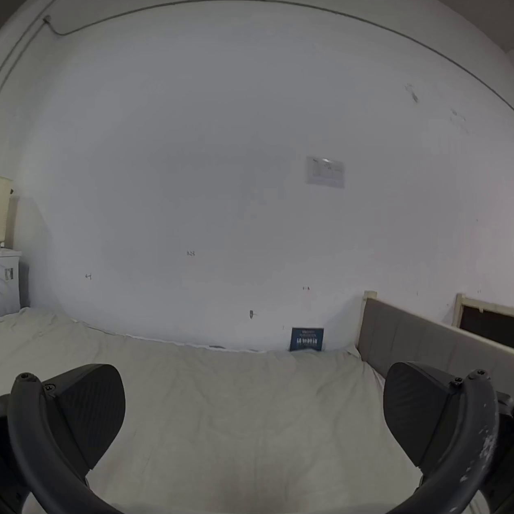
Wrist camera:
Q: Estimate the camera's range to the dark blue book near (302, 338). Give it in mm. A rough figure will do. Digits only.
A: 1176
